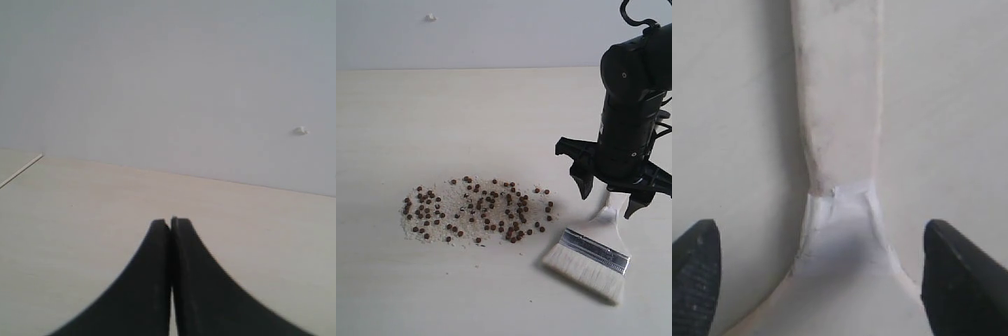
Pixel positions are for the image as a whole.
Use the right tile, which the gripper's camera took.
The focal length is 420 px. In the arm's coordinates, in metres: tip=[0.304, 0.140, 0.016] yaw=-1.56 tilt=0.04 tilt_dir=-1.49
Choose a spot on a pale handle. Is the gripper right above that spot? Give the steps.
Pale handle: at (834, 97)
Spot straight below the gripper: (822, 216)
Offset right in the picture ≈ 0.003 m
Offset up in the picture ≈ 0.039 m
Picture right, in the arm's axes = (cos(yaw), sin(yaw)) = (cos(-1.56), sin(-1.56)) = (0.011, -1.000)
Picture up, in the arm's axes = (-sin(yaw), cos(yaw)) = (1.000, 0.011)
Move = offset right · picture right + offset up · picture up = 0.003 · (0.011, -1.000) + 0.039 · (1.000, 0.011) = (0.039, -0.003) m
New position = tip + move = (0.304, 0.140) + (0.039, -0.003) = (0.343, 0.137) m
Length of the move = √(0.039² + (-0.003)²) = 0.039 m
Lined up (within 0.02 m)? 0.039 ≥ 0.02, so no
